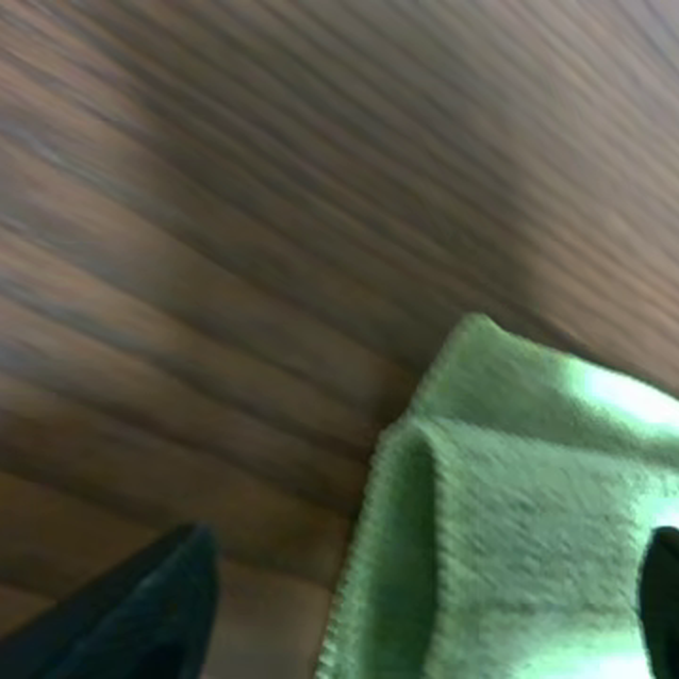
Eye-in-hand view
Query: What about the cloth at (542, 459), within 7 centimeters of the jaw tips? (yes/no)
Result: yes
